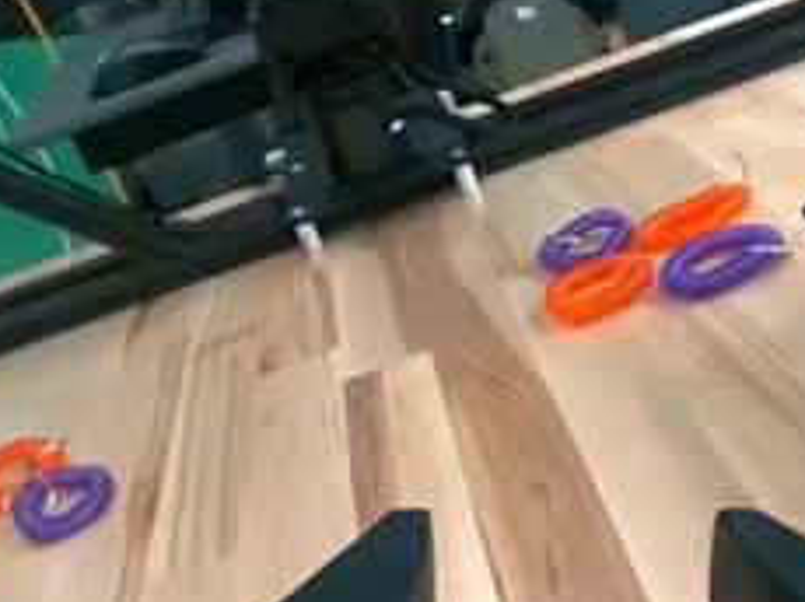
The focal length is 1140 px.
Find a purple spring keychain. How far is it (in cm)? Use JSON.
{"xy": [736, 250], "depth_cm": 52.1}
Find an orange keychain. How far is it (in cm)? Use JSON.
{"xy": [596, 288], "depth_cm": 53.2}
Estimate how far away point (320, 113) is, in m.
0.712
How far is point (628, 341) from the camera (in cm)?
48.4
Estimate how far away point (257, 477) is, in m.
0.485
